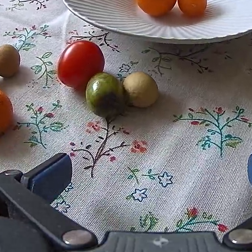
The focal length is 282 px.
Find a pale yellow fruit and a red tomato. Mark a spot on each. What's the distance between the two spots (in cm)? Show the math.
Pale yellow fruit: pixel (140, 89), depth: about 18.9 cm
Red tomato: pixel (80, 64), depth: about 19.4 cm
Gap across the image: about 4.7 cm
Depth gap = 19.4 - 18.9 = 0.5 cm
Total distance = sqrt(gap across the image^2 + depth gap^2) = sqrt(4.7^2 + 0.5^2) = 4.7 cm
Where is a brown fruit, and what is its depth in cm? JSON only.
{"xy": [6, 61], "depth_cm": 20.7}
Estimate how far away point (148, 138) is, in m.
0.182
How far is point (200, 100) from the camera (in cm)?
20.5
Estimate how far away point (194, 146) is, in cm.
17.8
